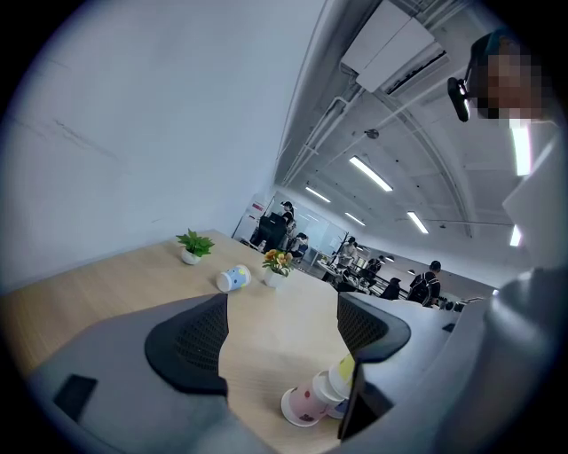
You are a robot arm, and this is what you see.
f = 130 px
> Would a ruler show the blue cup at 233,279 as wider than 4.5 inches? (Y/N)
N
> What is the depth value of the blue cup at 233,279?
Somewhere near 13.4 inches.
